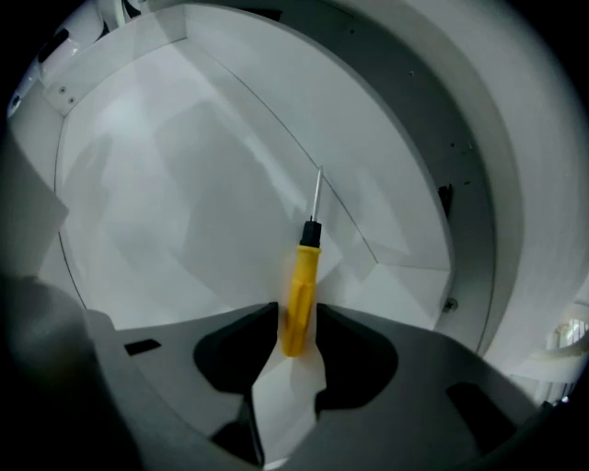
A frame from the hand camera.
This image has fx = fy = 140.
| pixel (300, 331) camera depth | 4.0 inches |
